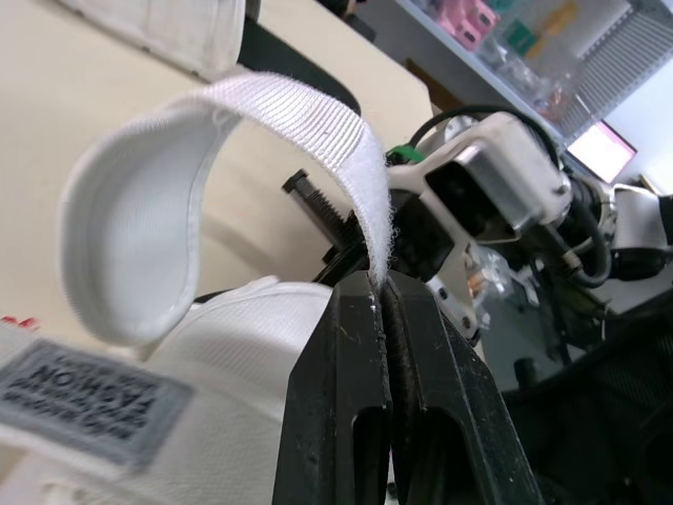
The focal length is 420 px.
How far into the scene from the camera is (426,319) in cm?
7.1

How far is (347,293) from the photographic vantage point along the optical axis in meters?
0.08

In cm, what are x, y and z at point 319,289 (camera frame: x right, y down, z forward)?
(-0.7, 1.4, 15.4)

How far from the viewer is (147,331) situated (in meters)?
0.12

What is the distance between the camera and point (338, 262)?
0.657 ft

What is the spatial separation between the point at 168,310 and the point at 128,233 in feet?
0.10

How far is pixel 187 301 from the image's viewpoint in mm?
130

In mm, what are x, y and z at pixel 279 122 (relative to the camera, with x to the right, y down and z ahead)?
(-12, -26, 82)

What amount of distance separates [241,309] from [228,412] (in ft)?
0.12

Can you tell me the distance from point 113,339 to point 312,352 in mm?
70

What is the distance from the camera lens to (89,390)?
0.09 m

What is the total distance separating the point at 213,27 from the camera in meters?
0.28

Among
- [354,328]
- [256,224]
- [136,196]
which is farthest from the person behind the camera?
[256,224]

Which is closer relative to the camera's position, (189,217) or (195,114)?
(195,114)

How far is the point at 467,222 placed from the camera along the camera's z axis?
187mm

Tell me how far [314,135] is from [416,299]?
0.124ft

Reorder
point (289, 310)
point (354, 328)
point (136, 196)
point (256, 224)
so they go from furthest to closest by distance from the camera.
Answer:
point (256, 224), point (289, 310), point (136, 196), point (354, 328)

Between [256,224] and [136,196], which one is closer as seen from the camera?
[136,196]

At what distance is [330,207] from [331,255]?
2.5cm

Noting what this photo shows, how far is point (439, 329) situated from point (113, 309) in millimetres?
85

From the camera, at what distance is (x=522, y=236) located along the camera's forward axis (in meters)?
0.17

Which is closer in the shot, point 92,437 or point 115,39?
point 92,437

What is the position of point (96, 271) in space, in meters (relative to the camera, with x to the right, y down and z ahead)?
(-0.059, 0.005, 0.101)
